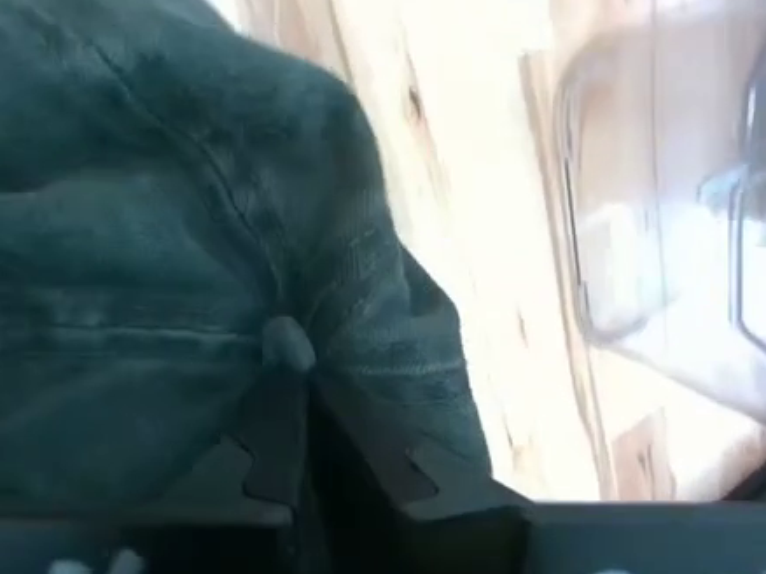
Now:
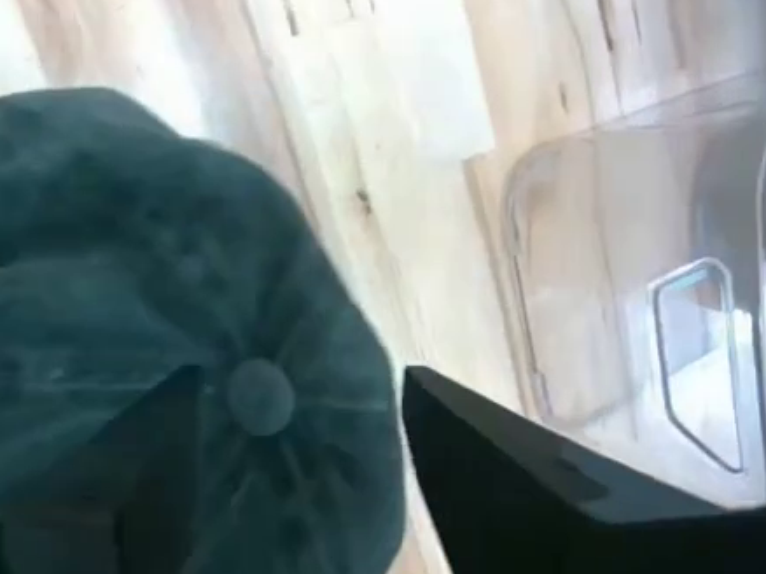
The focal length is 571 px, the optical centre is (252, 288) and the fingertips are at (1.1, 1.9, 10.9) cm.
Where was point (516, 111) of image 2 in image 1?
out of view
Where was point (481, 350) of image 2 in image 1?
[527, 266]
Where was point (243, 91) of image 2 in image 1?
out of view
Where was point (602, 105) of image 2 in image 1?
out of view
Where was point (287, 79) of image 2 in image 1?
out of view
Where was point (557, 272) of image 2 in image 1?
[606, 181]
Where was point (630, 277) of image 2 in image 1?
[678, 185]
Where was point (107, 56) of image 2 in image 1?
out of view
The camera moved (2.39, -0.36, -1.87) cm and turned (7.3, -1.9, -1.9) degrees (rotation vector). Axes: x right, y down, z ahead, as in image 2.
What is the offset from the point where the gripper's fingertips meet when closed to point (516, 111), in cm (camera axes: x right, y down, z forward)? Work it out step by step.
Same point in image 1: out of view, so can't triangulate
Estimated depth ≈ 26.0 cm
Right of the camera ≈ 12.2 cm
Down from the camera ≈ -8.2 cm
From the fingertips = (right, down, depth) - fingertips = (12.2, -8.2, 26.0) - (1.1, 1.9, 10.9) = (11.1, -10.1, 15.1) cm
Would closing now pinch that exact spot? no
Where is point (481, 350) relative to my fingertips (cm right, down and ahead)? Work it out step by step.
Same point in image 1: (527, 266)
Lens distortion: small
With the camera's turn undone = (527, 266) rotated by (-7.3, 1.9, 1.9) degrees = (551, 349)
Parallax in x = 551 - 481 = 70 px
Pixels from centre = 551 - 252 = 299 px
Depth = (focal length × move right - pixels from centre × move ahead) / parallax = (571 × 2.39 - 299 × (-1.87)) / 70 = (1364.69 - (-559.13)) / 70 = 1923.82 / 70 = 27.5 cm
Right of the camera = (x - centre x) × depth / focal length = (481 - 252) × 27.5 / 571 = 11.0 cm
Down from the camera = (y - centre y) × depth / focal length = (350 - 288) × 27.5 / 571 = 3.0 cm
From the fingertips = (right, down, depth) - fingertips = (11.0, 3.0, 27.5) - (1.1, 1.9, 10.9) = (9.9, 1.1, 16.6) cm
Would closing now pinch that exact spot? no
